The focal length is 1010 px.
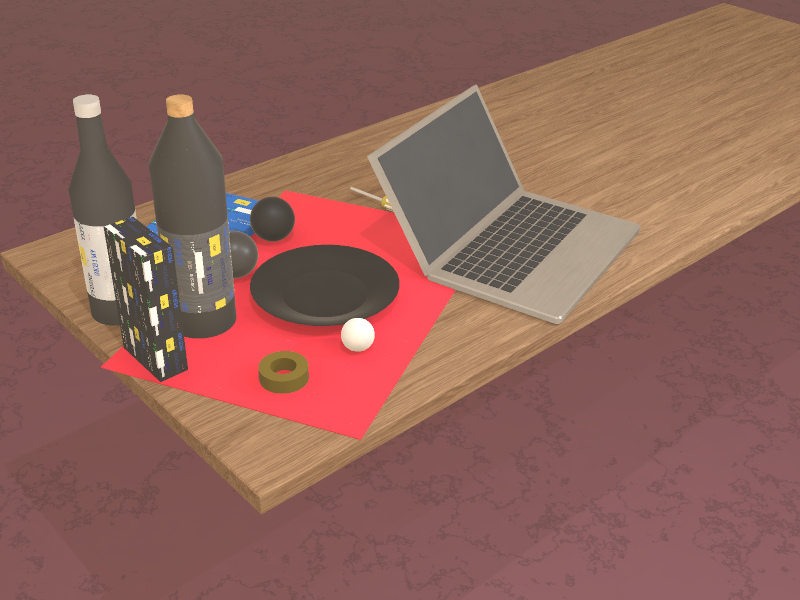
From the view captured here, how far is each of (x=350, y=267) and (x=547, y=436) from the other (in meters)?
0.93

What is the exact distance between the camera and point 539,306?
1.37 meters

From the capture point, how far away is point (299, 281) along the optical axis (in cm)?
142.4

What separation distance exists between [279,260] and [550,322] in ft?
1.29

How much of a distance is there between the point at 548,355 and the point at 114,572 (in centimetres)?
112.3

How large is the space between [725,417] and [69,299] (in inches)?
59.19

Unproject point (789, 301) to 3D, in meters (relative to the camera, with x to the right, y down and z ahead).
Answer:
(1.026, 0.004, 2.672)

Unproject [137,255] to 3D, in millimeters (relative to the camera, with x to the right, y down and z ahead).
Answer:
(-297, -50, 1147)

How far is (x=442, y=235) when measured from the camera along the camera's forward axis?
57.82 inches

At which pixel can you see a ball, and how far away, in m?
(357,334), 1.270 m

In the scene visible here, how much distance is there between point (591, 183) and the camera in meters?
1.70

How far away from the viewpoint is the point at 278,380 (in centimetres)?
121.5

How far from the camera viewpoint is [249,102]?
145.65 inches

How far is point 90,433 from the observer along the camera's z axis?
2194 millimetres

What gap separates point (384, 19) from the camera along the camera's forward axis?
14.736 feet

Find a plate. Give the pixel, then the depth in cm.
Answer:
[324,285], 141.6 cm

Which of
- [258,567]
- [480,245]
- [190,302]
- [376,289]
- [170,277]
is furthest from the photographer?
[258,567]

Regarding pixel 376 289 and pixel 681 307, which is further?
pixel 681 307

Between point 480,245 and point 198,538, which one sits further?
point 198,538
